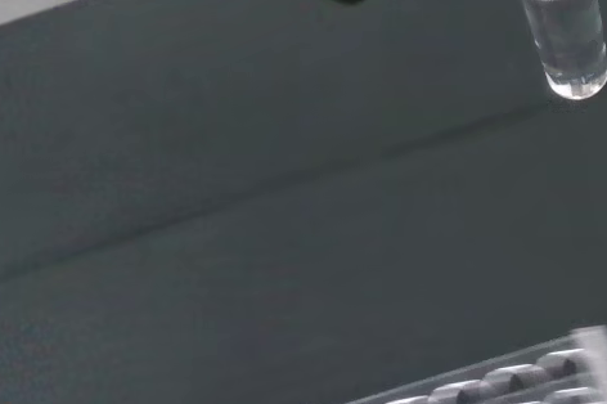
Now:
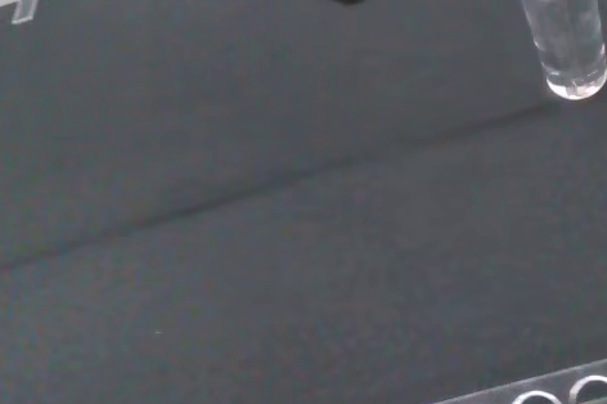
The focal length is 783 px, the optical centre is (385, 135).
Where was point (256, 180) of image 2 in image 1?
[206, 200]
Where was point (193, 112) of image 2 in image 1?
[145, 137]
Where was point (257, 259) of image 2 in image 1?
[207, 275]
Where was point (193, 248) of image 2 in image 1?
[145, 268]
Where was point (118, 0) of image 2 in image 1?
[73, 31]
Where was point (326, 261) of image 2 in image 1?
[272, 275]
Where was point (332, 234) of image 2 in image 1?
[279, 249]
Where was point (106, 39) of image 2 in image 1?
[60, 69]
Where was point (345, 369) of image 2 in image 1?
[290, 376]
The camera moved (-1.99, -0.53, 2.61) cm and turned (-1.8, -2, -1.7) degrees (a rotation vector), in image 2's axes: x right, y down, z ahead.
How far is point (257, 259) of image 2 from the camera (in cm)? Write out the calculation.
Match in image 1: (207, 275)
Lens distortion: small
Corrected for the turn = (207, 275) rotated by (1.8, 2, 1.7) degrees = (233, 244)
Shift in x = 233 - 257 = -24 px
Pixels from centre = 233 - 385 = -152 px
Depth = (focal length · move right - pixels from centre · move ahead) / shift = (783 · (-1.99) - (-152) · 2.61) / (-24) = (-1558.17 - (-396.72)) / (-24) = -1161.45 / (-24) = 48.4 cm
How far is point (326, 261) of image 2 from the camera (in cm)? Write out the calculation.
Match in image 1: (272, 275)
Lens distortion: small
Corrected for the turn = (272, 275) rotated by (1.8, 2, 1.7) degrees = (297, 246)
Shift in x = 297 - 326 = -29 px
Pixels from centre = 297 - 385 = -88 px
Depth = (focal length · move right - pixels from centre · move ahead) / shift = (783 · (-1.99) - (-88) · 2.61) / (-29) = (-1558.17 - (-229.68)) / (-29) = -1328.49 / (-29) = 45.8 cm
